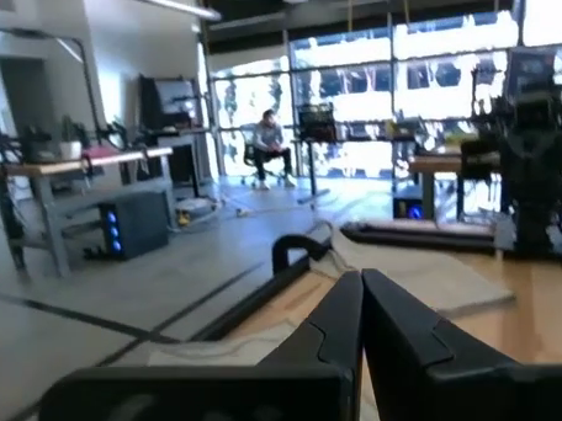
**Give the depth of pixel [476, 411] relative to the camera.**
about 0.04 m

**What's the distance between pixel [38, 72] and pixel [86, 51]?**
about 0.55 m

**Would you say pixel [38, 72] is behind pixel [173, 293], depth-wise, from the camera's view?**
yes

